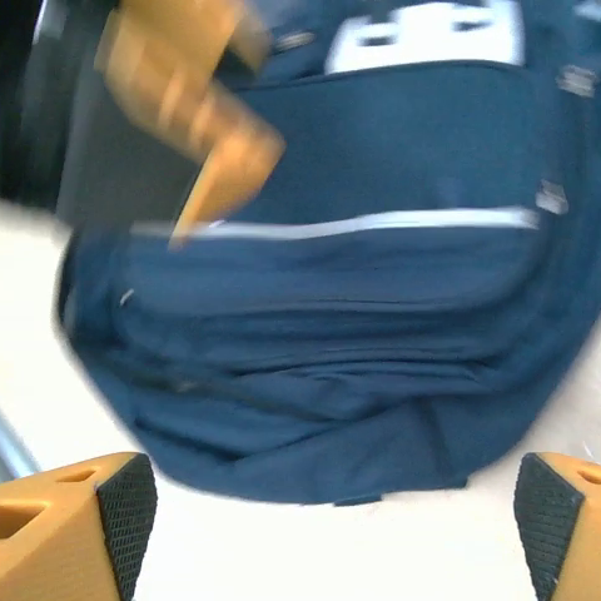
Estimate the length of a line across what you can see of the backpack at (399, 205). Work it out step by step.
Actual size ≈ 24.9 cm
Opposite edges: (289, 77), (555, 386)
Apparent size = √((555 - 289)² + (386 - 77)²) = 408 px
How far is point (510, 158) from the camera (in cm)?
26.8
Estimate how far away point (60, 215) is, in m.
0.124
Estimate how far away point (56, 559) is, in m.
0.064
